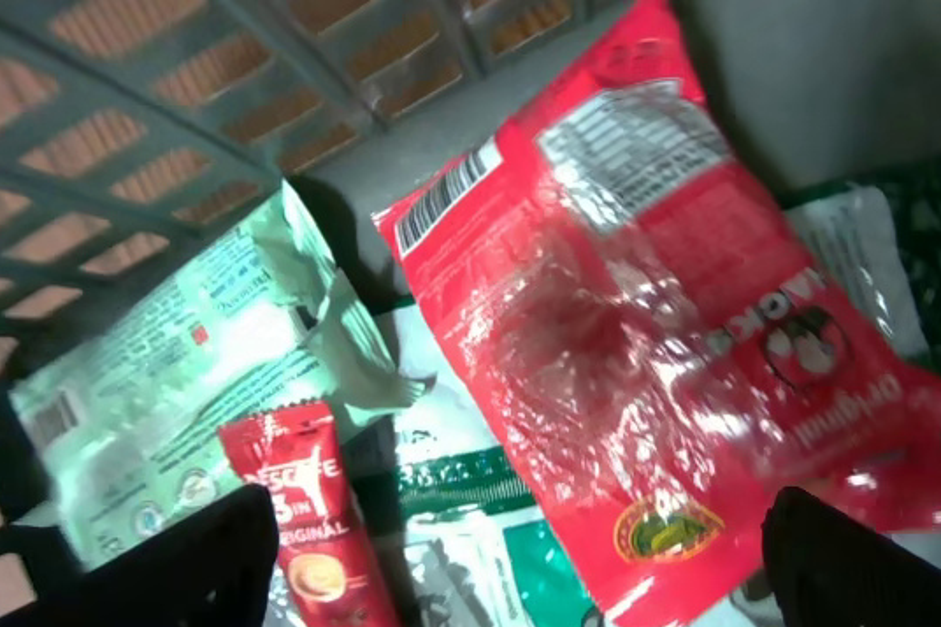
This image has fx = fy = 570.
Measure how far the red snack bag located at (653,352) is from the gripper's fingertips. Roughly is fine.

The fingertips are 0.06 meters from the red snack bag located at (653,352).

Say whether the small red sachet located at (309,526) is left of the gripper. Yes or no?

Yes.

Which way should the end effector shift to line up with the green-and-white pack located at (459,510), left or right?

Confirmed: left.

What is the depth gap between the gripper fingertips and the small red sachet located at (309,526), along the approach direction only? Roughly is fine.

The small red sachet located at (309,526): 0.05 meters.

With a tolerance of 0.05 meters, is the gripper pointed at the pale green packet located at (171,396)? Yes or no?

No.

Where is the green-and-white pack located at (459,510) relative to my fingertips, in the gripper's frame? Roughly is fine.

Using the gripper's own axes, the move from the fingertips to the green-and-white pack located at (459,510) is 0.02 meters left, 0.06 meters down and 0.06 meters forward.

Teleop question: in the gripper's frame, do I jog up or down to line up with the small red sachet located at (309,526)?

In the end effector's frame, pointing straight at the small red sachet located at (309,526) requires the gripper to move down.

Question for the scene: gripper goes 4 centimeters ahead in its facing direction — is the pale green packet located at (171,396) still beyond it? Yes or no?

Yes.

